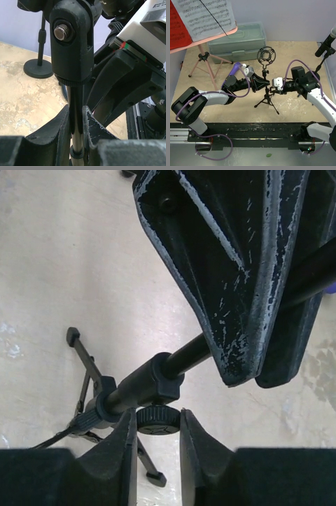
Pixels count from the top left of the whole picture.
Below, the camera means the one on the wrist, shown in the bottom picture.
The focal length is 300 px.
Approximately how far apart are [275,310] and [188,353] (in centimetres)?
4.9

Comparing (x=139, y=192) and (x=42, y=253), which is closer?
(x=139, y=192)

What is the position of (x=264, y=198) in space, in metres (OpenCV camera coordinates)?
(0.028, -0.040, 0.086)

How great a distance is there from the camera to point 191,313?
359mm

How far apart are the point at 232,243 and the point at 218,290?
0.016 meters

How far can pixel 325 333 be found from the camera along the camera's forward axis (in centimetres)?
41.9

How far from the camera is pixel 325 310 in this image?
0.432 metres

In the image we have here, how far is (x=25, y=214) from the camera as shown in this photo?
1.085 ft

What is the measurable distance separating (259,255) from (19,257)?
0.295m

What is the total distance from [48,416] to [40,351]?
0.063 meters

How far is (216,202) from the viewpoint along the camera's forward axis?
100mm

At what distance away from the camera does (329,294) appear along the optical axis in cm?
44.5

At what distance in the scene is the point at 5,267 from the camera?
30.6 centimetres

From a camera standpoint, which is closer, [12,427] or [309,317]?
[309,317]

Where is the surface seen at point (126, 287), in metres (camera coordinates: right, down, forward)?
(-0.046, -0.056, 0.343)

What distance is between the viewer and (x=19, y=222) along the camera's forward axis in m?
0.325
